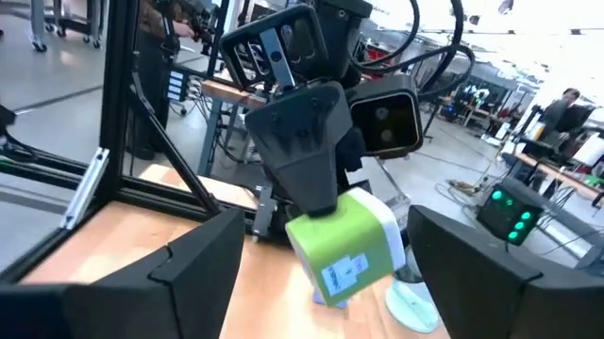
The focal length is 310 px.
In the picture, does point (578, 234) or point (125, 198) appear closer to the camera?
point (125, 198)

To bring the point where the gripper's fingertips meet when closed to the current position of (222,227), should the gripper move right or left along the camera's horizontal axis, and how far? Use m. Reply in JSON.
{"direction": "left", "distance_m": 0.033}

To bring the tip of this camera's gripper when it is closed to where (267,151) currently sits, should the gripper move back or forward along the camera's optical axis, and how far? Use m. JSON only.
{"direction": "forward", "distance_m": 0.060}

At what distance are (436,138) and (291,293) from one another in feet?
18.256

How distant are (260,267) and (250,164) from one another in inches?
83.31

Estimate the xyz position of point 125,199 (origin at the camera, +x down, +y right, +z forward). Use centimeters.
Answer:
(6.2, -35.4, 61.7)

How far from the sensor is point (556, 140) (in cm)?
332.9

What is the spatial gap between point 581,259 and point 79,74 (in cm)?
548.1

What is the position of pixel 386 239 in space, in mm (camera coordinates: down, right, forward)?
(28, 34, 122)

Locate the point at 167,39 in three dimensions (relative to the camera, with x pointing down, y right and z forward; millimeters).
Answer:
(-785, -805, 1843)

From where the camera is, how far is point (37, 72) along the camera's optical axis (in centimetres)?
326.7

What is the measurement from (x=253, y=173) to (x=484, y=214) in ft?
8.590

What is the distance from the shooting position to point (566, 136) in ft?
10.731

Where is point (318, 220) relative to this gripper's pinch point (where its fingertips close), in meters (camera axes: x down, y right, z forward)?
(0.004, -0.003, 0.023)

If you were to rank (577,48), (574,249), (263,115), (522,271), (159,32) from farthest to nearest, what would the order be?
(577,48) → (574,249) → (159,32) → (263,115) → (522,271)

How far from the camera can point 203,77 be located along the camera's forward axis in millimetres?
1861

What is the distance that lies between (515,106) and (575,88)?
116.7cm

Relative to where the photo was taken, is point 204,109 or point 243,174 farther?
point 243,174

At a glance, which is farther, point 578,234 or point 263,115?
point 578,234

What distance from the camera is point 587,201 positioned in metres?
2.937

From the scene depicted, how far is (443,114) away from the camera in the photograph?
19.018 ft

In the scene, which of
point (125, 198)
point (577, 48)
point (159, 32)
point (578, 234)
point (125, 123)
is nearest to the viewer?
point (125, 123)

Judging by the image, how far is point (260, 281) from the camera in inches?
21.37

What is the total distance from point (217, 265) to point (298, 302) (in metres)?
0.491

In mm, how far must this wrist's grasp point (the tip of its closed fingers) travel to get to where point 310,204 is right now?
28

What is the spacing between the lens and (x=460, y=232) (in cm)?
8.2

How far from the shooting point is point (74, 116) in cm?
272.0
